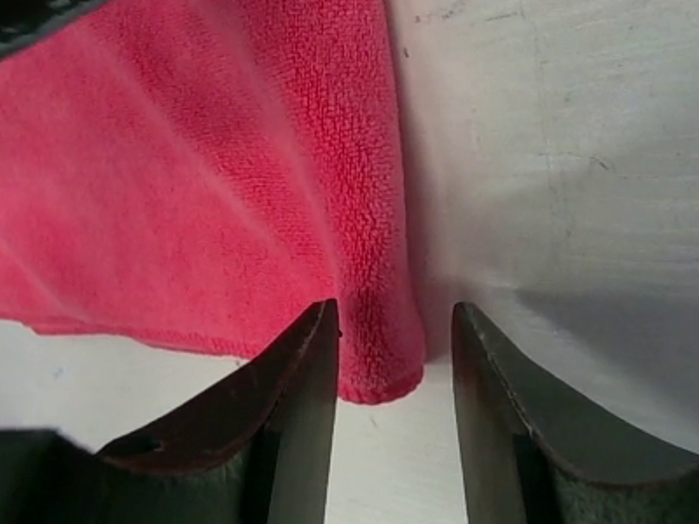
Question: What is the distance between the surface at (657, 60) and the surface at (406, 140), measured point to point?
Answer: Somewhere around 0.064 m.

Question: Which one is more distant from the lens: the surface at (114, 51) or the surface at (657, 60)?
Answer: the surface at (114, 51)

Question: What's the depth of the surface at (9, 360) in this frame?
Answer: Its depth is about 0.451 m.

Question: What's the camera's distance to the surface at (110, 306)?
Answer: Estimated at 0.274 m.

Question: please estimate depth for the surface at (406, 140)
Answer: Approximately 0.167 m.

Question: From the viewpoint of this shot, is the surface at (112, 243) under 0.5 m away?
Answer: Yes

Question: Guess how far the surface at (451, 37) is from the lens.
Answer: Approximately 0.148 m.

